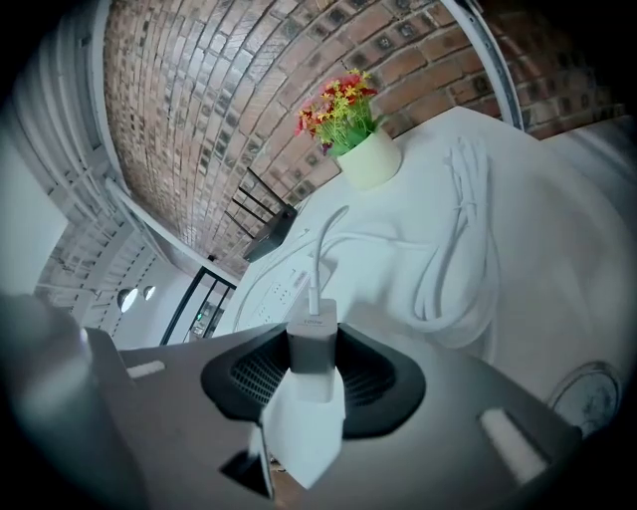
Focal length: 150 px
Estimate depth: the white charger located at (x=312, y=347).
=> 8.1 cm from the camera.
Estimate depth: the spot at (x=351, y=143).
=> 20.7 cm from the camera.
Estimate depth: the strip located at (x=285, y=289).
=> 20.3 cm from the camera.
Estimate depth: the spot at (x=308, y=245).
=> 30.1 cm from the camera.
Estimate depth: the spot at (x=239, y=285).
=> 53.2 cm from the camera.
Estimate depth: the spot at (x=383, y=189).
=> 22.1 cm from the camera.
